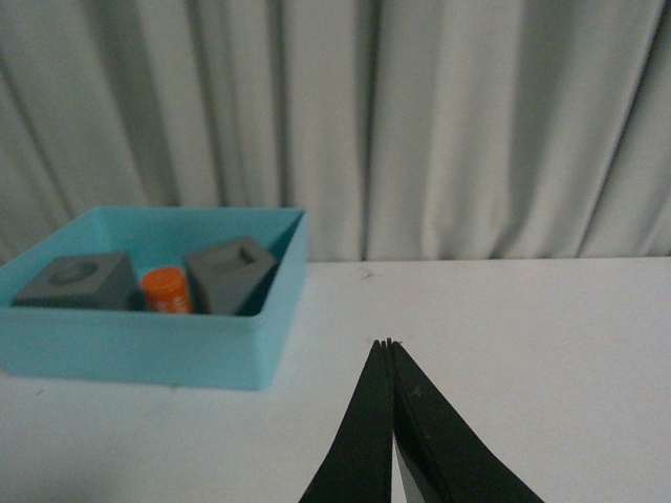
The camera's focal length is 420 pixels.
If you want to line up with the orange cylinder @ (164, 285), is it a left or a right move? Hmm, left.
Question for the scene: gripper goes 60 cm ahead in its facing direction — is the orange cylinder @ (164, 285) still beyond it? no
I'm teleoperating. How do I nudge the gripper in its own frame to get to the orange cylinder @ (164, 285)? You'd move 19.3 cm left, 18.1 cm down and 29.4 cm forward.
